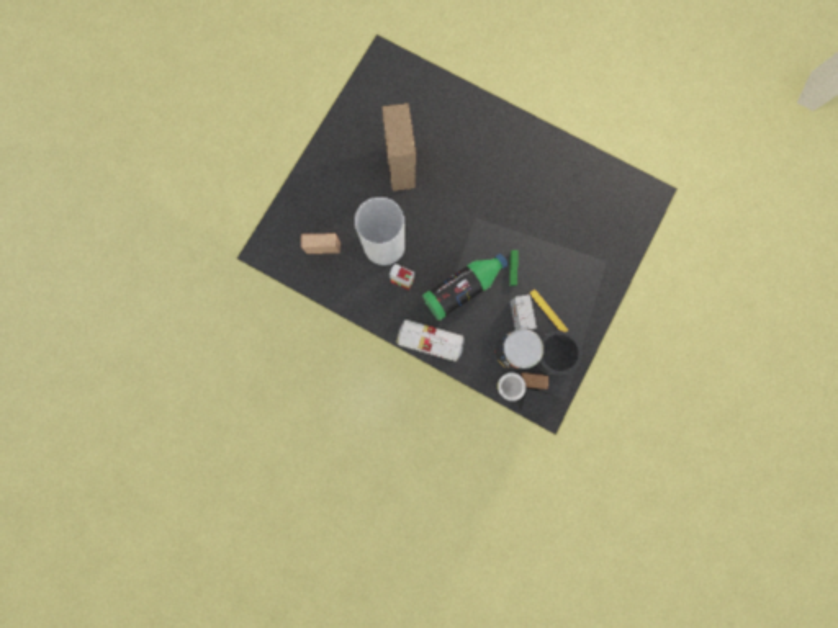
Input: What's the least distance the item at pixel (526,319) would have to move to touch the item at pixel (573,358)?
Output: approximately 2.4 cm
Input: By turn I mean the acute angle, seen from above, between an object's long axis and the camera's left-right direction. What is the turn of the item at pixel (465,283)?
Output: approximately 34°
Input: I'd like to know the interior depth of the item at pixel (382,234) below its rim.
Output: approximately 15.6 cm
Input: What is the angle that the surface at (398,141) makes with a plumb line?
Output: approximately 90°
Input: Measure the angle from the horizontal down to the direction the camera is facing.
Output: approximately 82°
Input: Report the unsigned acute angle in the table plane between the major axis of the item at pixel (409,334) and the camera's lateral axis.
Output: approximately 16°
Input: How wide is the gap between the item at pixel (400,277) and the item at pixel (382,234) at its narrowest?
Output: approximately 2.4 cm
